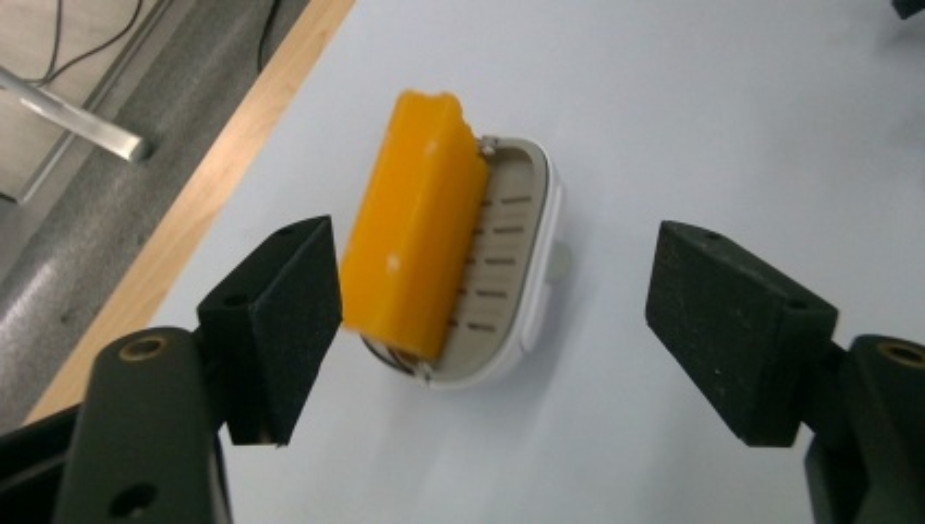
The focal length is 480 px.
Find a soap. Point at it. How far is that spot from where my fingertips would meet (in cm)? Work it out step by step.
Where the fingertips would meet: at (483, 241), depth ≈ 10.8 cm
Soap: at (402, 265), depth ≈ 20.5 cm
Ahead = object depth - fingertip depth = 20.5 - 10.8 = 9.7 cm
Right of the fingertips ≈ -3.1 cm
Down from the fingertips ≈ 0.6 cm
Straight-line distance = sqrt(ahead^2 + right^2 + down^2) = sqrt(9.7^2 + (-3.1)^2 + 0.6^2) = 10.2 cm
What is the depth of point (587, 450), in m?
0.236
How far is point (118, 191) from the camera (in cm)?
125.8
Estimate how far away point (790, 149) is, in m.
0.263
